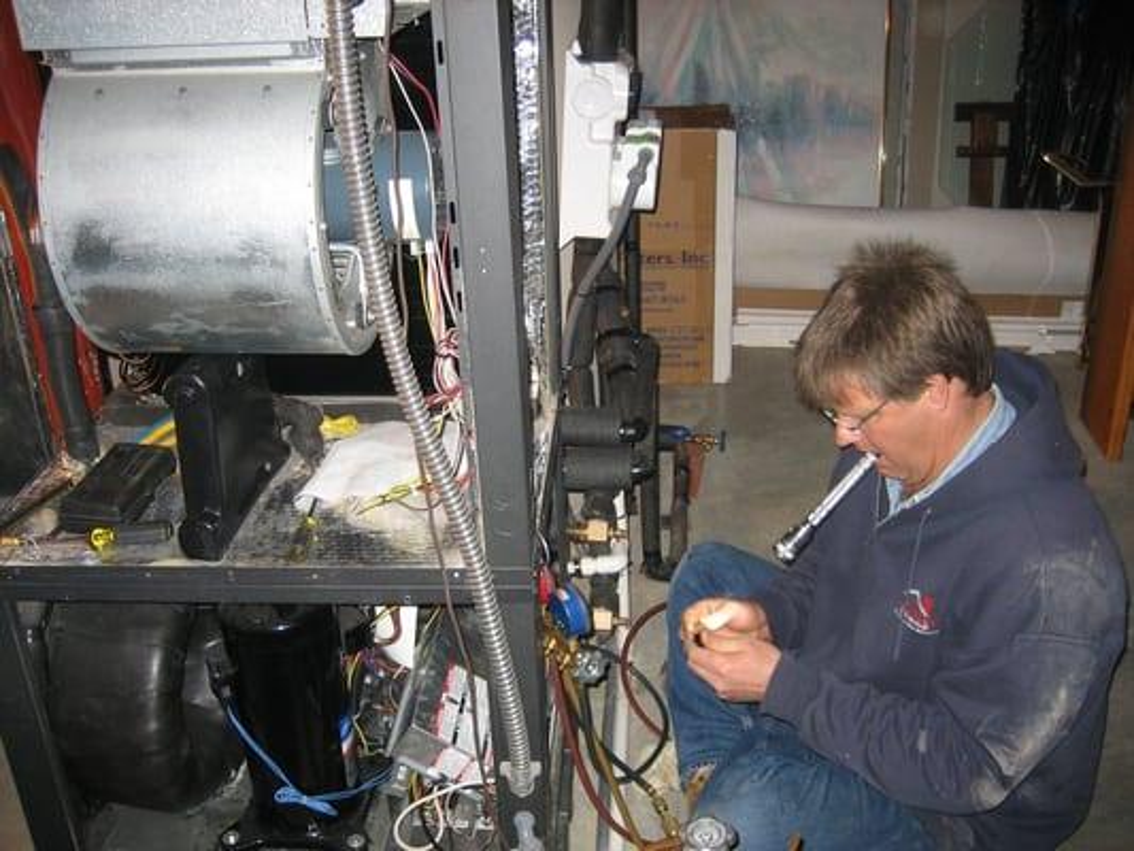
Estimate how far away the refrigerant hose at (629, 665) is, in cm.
186.8
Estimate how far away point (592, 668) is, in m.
1.530
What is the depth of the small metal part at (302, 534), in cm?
119.4
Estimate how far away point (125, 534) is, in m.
1.181
